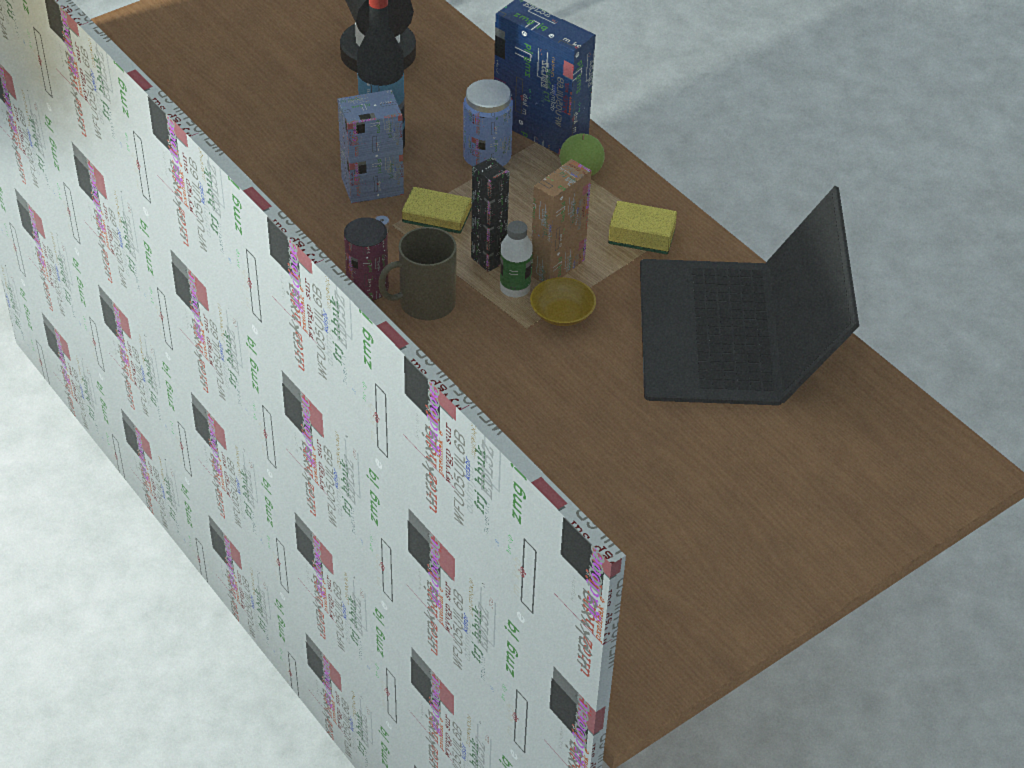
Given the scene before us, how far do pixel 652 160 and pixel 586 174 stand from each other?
142.8cm

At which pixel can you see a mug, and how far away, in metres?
[424,274], 2.798 metres

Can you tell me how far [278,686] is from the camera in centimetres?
321.8

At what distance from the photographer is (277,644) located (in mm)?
3170

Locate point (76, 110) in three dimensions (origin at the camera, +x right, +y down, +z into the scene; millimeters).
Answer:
(-659, -414, 2808)

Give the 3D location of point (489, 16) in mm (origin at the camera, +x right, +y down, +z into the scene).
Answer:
(-56, -911, 4600)

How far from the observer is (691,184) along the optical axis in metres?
4.176

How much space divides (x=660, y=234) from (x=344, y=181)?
0.536 meters

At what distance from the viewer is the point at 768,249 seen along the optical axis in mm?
4032

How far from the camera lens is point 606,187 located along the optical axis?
3.097 meters

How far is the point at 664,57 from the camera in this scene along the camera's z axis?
4.502 metres

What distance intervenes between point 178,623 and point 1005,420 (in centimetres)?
166.3

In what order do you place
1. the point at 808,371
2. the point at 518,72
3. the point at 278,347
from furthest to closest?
1. the point at 518,72
2. the point at 808,371
3. the point at 278,347

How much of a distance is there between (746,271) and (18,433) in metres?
1.511

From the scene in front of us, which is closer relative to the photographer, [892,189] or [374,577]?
[374,577]

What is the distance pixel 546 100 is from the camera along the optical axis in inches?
121.82

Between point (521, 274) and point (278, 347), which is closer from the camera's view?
point (278, 347)

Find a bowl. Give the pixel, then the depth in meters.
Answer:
(563, 301), 2.898 meters

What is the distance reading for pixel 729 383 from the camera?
2773mm
